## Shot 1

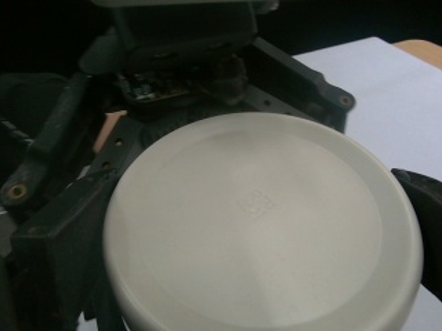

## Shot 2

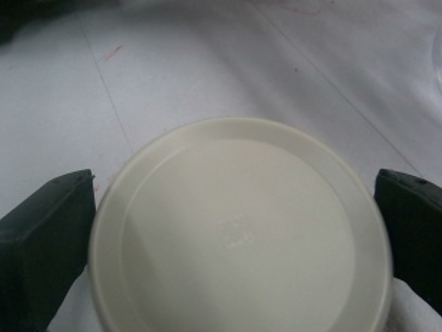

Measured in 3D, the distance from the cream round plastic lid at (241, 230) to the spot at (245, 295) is 0.015 metres.
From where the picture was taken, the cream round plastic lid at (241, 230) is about 0.078 metres away.
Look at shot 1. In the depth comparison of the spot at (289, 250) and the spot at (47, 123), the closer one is the spot at (289, 250).
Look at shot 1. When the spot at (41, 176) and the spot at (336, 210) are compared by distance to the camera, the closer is the spot at (336, 210).
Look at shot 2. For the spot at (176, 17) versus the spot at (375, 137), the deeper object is the spot at (176, 17).
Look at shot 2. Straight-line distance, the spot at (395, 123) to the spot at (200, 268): 0.103 metres.
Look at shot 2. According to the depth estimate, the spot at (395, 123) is 0.130 metres from the camera.
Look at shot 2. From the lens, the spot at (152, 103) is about 0.137 metres away.
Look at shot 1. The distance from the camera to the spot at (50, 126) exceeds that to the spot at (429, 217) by 0.031 metres.
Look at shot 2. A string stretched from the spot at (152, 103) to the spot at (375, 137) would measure 0.094 metres.
